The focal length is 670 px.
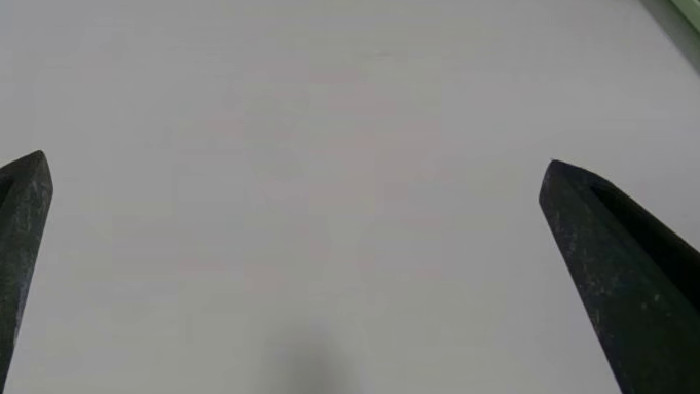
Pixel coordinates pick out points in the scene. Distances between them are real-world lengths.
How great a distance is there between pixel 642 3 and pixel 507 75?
10.2 cm

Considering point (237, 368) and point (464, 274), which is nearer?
point (237, 368)

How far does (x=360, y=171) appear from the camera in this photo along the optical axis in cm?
26.0

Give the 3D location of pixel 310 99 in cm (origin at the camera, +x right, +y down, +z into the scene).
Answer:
(-1.8, -4.3, 29.2)

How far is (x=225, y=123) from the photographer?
276mm

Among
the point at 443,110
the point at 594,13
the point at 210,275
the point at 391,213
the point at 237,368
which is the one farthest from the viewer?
the point at 594,13

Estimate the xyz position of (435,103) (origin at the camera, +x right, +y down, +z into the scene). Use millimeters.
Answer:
(35, -40, 293)

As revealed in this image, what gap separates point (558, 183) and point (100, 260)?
0.158 metres

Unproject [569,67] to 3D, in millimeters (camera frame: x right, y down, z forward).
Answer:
(97, -59, 318)

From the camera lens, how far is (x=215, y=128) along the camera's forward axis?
10.82 inches

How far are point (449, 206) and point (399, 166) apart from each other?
2.7 cm

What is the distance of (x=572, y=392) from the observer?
0.656ft

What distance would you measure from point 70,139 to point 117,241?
0.065 m

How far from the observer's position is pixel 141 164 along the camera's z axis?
25.6 cm

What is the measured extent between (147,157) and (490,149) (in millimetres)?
137

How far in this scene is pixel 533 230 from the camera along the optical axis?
243 mm

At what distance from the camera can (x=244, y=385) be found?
19.2 centimetres

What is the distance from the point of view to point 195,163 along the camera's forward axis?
0.259 meters

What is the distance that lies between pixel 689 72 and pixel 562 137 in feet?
0.265

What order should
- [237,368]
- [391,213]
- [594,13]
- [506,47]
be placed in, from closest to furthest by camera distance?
[237,368], [391,213], [506,47], [594,13]

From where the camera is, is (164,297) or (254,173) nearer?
(164,297)

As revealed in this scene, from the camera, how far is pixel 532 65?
0.317 m

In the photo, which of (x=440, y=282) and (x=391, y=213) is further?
(x=391, y=213)
